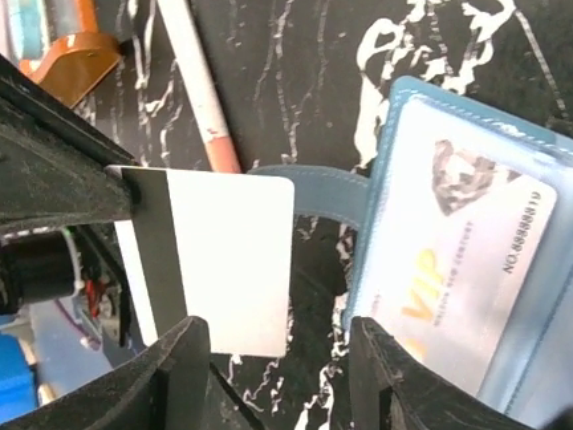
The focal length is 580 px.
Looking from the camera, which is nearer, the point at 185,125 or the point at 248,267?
the point at 248,267

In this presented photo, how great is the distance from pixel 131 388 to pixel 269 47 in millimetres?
193

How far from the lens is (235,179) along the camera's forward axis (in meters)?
0.16

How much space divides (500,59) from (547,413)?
10.0 cm

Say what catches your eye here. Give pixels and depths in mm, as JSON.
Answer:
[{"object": "slim white pen", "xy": [195, 68], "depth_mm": 295}, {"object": "printed card", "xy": [451, 268], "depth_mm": 175}, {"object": "thin white card", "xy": [227, 260], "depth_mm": 177}]

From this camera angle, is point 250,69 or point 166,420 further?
point 250,69

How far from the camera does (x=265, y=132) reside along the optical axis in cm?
26.7

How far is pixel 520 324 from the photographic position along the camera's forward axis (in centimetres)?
15.7

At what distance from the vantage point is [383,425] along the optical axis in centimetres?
8.9

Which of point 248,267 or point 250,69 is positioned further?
point 250,69

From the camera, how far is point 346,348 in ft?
0.79

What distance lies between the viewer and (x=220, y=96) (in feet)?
0.97

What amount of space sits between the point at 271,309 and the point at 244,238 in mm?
29

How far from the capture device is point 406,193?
18.6cm

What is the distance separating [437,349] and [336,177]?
0.252 ft

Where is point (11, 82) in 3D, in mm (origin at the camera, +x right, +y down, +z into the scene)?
(-69, -33, 150)

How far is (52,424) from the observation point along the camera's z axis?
7.6 centimetres

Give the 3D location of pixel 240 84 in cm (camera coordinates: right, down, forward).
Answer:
(-2.1, -6.1, 27.9)
